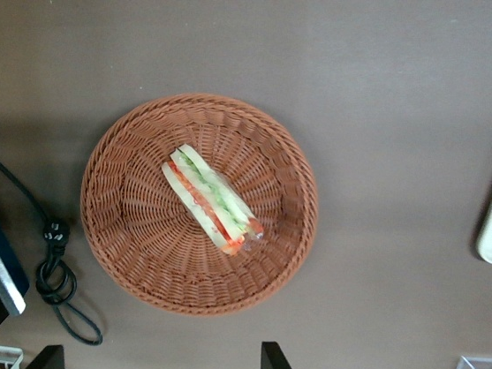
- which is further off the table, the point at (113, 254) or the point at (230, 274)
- The point at (113, 254).
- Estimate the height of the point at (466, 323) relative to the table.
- 0.0 centimeters.
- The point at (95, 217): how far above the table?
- 4.6 centimeters.
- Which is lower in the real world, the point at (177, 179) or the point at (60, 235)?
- The point at (60, 235).
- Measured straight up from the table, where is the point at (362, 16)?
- 0.0 centimeters.
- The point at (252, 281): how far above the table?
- 3.8 centimeters.
